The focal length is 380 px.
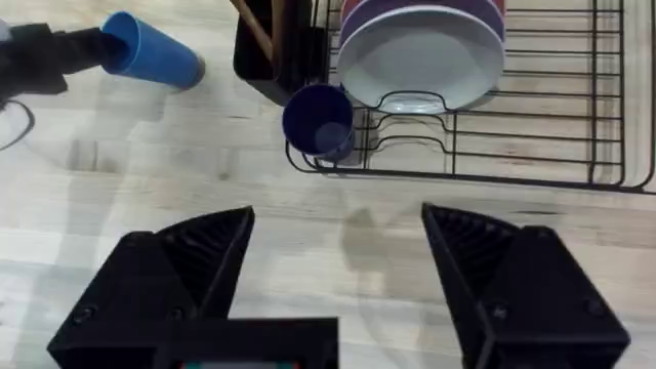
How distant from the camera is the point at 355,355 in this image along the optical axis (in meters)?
0.470

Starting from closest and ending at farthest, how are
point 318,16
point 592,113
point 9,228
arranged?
point 592,113
point 318,16
point 9,228

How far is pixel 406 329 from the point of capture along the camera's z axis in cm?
46.5

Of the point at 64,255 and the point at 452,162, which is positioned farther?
the point at 64,255

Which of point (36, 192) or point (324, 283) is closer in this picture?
point (324, 283)

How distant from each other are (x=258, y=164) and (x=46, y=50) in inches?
10.10

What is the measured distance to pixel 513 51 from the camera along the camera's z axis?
48.4cm

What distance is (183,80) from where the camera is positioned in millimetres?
516

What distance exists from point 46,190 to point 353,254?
462 mm

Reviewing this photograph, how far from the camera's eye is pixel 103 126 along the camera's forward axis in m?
0.553

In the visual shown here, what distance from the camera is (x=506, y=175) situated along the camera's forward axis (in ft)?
1.539

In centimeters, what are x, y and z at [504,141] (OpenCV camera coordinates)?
(21.7, -4.7, 47.2)

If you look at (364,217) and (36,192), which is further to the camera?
(36,192)

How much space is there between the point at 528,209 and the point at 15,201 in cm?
72.0

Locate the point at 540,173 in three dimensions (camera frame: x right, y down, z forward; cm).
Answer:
(25.8, -0.7, 46.3)

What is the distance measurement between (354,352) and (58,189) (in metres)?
0.482

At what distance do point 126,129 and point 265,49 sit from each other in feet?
0.871

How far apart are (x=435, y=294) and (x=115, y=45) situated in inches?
19.19

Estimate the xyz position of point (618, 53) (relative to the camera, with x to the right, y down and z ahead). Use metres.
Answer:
(0.355, -0.156, 0.465)

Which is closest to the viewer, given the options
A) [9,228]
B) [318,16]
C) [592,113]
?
[592,113]

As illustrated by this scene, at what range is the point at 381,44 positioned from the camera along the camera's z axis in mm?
403

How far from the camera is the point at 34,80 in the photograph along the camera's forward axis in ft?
1.240

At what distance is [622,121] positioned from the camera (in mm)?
452
